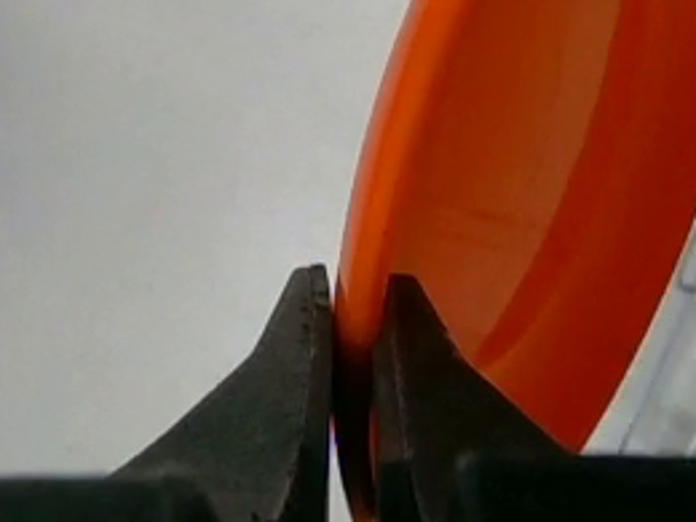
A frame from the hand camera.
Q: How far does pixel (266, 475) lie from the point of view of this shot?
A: 8.1 centimeters
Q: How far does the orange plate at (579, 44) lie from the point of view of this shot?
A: 19.2 centimeters
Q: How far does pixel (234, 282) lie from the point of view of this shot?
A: 46.5 centimeters
